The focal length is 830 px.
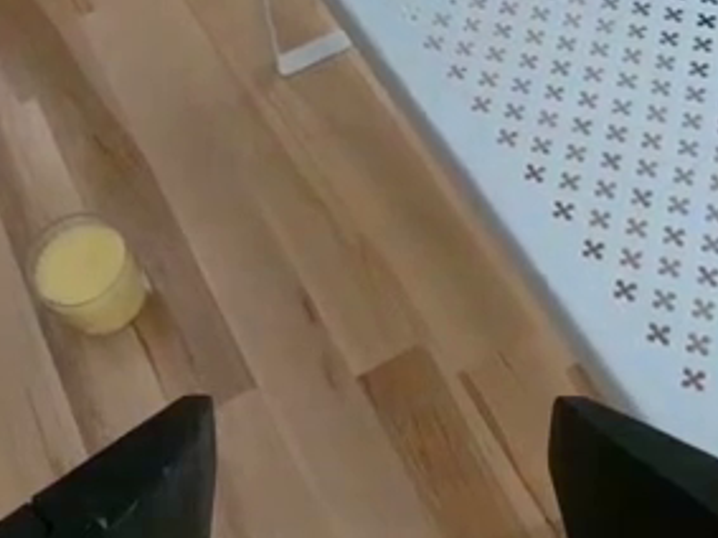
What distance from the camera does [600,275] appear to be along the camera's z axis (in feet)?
0.830

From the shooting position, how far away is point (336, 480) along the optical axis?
0.382 m

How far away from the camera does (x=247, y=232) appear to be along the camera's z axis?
443mm

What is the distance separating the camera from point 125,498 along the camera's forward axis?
0.239ft

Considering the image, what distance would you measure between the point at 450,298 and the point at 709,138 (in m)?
0.173

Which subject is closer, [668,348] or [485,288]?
[668,348]

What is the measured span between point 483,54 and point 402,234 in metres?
0.159

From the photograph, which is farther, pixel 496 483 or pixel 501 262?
pixel 501 262

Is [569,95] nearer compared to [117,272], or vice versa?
[569,95]

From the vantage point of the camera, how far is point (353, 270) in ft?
1.414

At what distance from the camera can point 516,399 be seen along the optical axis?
398 millimetres

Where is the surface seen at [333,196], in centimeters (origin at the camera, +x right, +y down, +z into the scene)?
(-1.5, -3.9, 45.2)

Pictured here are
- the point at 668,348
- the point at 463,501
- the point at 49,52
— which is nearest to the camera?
the point at 668,348

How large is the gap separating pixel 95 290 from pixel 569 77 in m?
0.233

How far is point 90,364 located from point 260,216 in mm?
119

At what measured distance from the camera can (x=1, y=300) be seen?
428 millimetres

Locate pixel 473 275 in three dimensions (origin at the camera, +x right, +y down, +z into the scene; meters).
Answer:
(0.058, 0.004, 0.428)

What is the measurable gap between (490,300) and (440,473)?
0.093 m

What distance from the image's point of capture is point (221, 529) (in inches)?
14.66

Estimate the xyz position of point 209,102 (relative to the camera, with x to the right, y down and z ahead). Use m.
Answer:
(-0.089, -0.098, 0.484)

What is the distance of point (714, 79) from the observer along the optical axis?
0.285 m

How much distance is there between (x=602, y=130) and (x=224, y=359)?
0.718 feet

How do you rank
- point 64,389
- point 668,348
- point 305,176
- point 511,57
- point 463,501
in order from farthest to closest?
point 305,176 → point 64,389 → point 463,501 → point 511,57 → point 668,348
